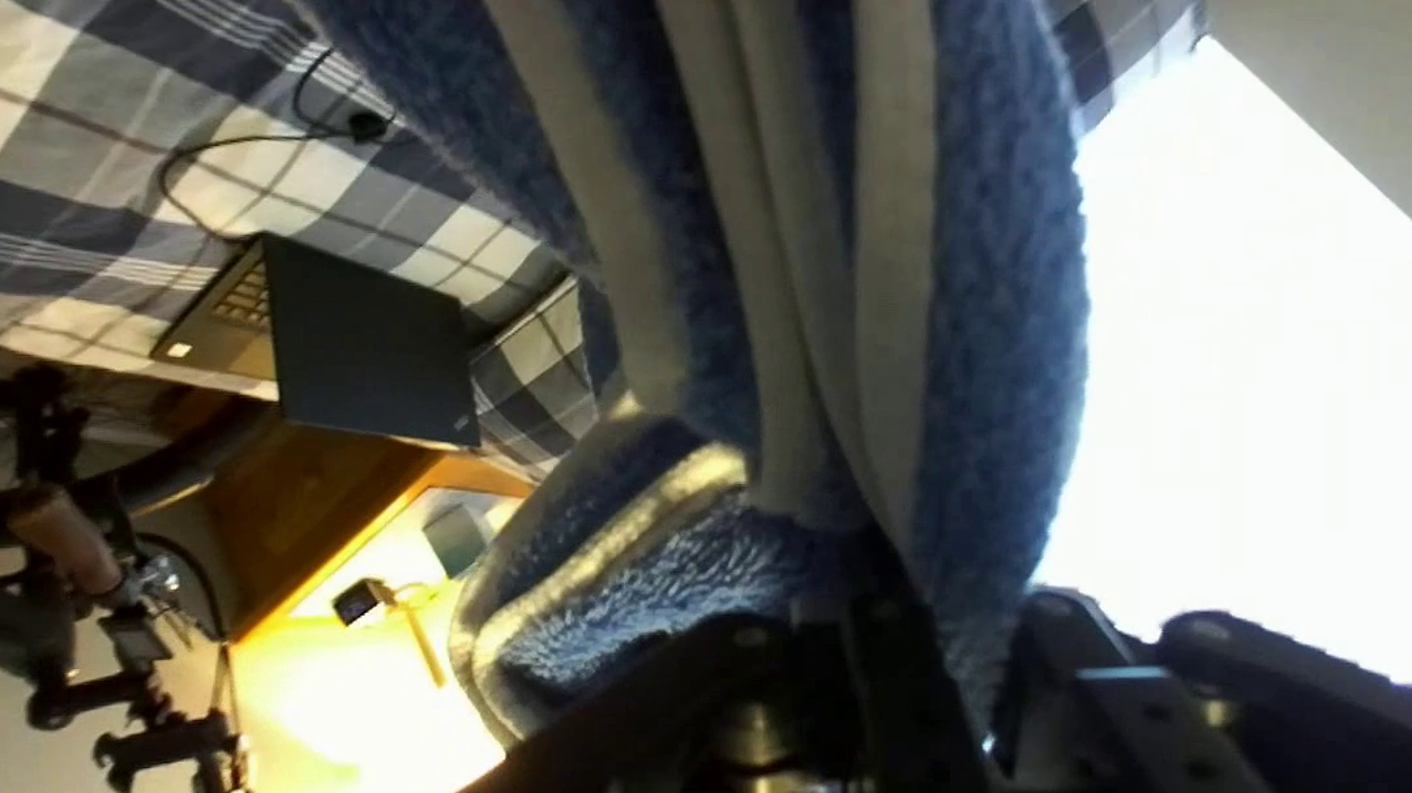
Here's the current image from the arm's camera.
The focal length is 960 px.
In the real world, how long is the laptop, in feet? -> 1.2
